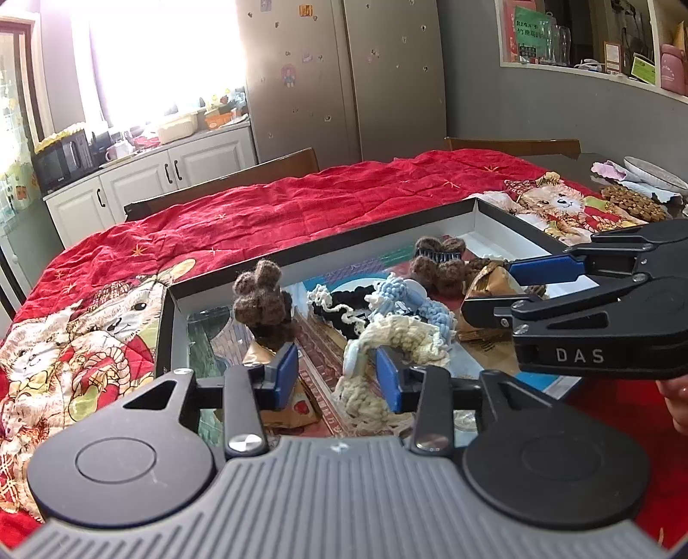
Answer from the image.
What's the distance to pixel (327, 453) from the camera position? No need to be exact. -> around 5 cm
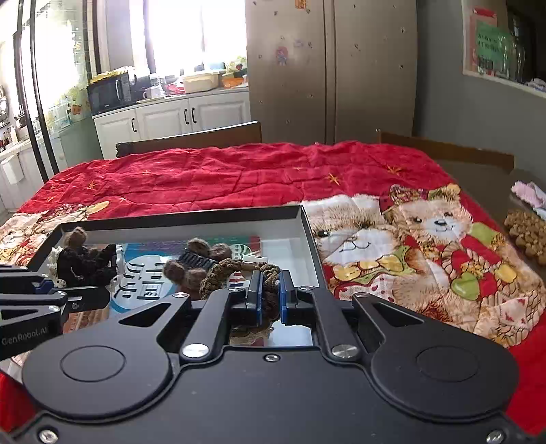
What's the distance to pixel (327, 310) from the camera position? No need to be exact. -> around 8 cm
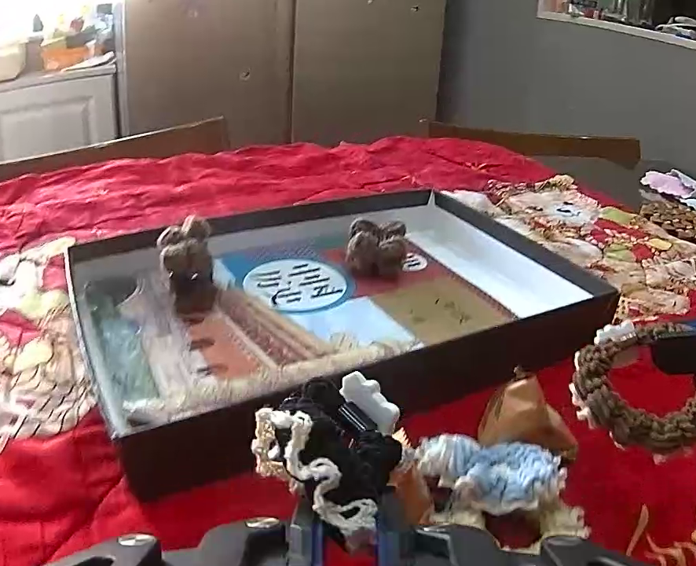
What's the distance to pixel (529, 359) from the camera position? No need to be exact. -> around 33 cm
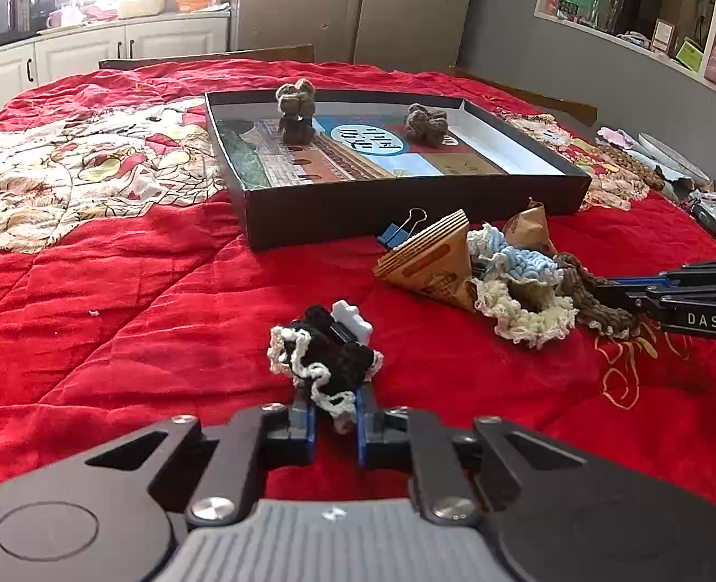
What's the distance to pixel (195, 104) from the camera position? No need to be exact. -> around 43 cm
